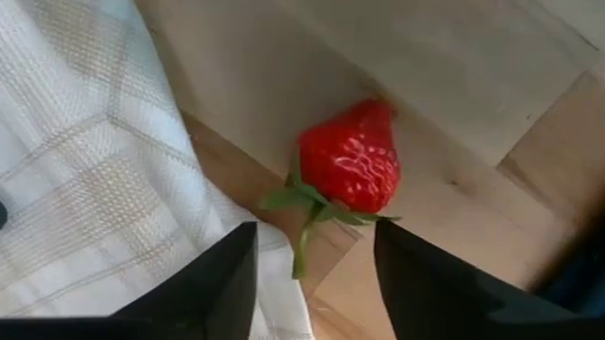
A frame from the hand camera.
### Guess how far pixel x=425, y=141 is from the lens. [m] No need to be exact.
The camera is 0.13 m from pixel x=425, y=141.

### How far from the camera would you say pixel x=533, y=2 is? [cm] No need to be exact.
It's roughly 11 cm from the lens.

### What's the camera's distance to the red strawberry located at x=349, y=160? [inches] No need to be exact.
4 in from the camera.

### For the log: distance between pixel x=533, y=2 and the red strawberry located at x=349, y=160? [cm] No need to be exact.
Just about 7 cm.

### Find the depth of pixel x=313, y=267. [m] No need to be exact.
Maybe 0.14 m.

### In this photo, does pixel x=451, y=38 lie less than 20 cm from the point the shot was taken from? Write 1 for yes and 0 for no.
1

